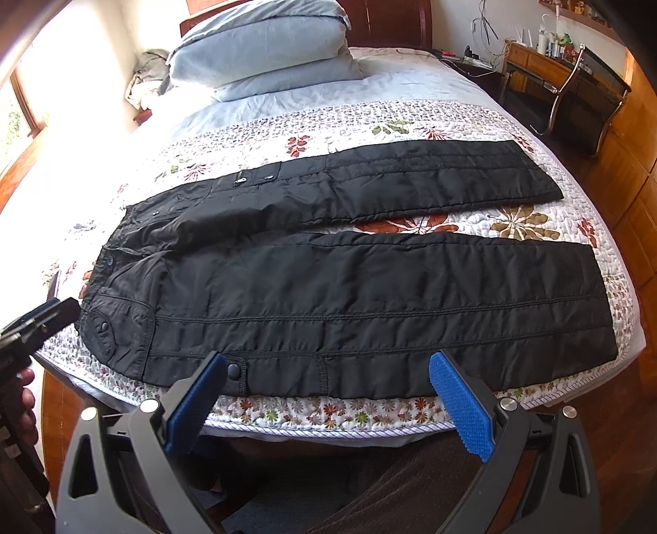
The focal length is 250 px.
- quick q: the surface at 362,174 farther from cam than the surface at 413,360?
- yes
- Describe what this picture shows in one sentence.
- A pair of black pants lies spread out across a bed in a bedroom, with a gripper's two jaws in the foreground.
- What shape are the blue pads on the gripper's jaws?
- The blue pads are roughly rectangular.
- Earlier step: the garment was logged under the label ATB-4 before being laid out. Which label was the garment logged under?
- ATB-4
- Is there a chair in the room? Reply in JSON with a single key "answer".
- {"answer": "yes"}
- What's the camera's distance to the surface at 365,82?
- 730 mm
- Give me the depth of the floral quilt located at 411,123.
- 505 mm
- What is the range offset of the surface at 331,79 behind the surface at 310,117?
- 144 mm
